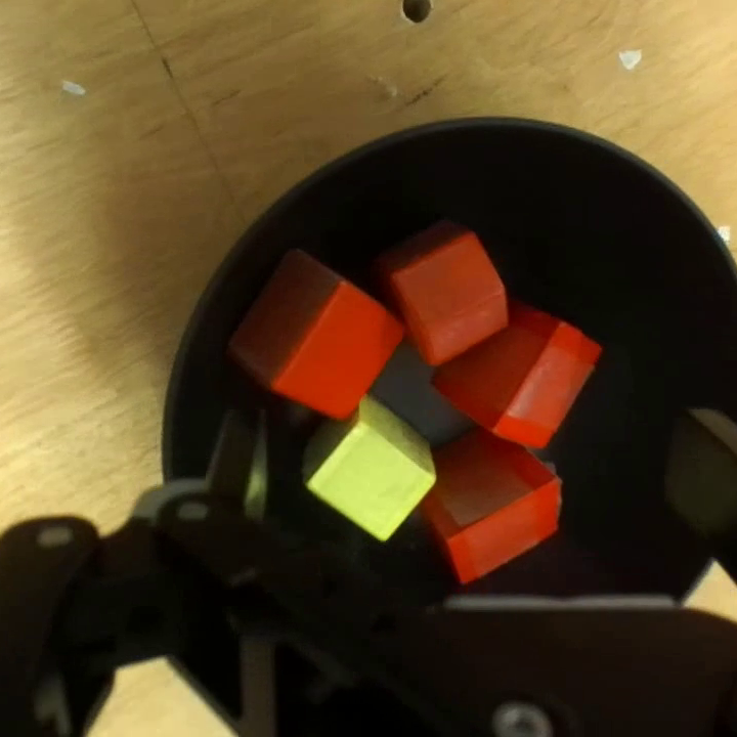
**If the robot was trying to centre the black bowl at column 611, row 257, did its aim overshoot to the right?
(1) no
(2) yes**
1

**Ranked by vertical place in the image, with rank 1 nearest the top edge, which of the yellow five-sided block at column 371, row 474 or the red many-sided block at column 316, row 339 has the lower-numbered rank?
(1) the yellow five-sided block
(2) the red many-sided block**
2

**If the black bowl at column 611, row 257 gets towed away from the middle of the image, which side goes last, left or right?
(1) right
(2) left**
2

